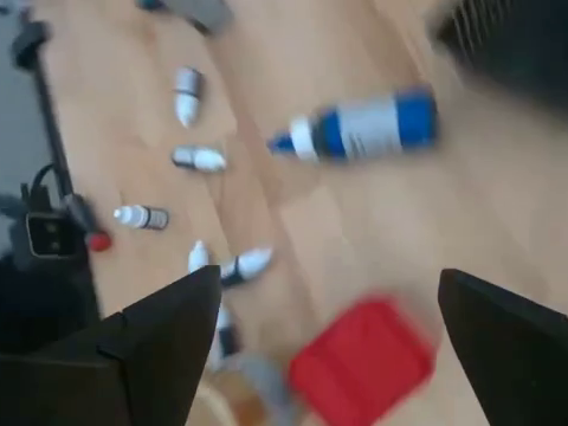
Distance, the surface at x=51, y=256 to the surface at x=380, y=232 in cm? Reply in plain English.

I'd say 28.3 cm.

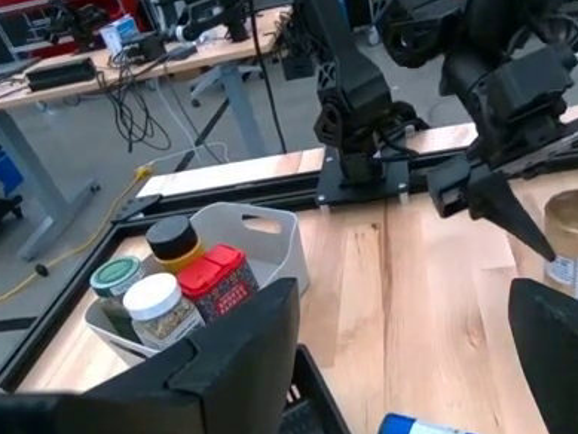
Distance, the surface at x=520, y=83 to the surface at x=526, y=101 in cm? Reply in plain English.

I'd say 1.3 cm.

